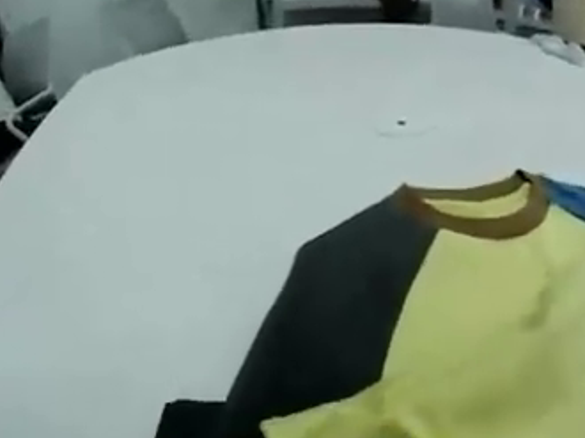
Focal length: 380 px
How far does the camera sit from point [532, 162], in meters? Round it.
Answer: 0.31
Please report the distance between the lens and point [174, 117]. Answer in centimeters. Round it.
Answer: 42
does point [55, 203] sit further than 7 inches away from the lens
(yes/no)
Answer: yes
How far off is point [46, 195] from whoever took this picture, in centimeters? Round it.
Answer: 33
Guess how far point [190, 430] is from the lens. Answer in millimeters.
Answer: 141
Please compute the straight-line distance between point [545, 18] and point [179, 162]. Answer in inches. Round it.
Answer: 120
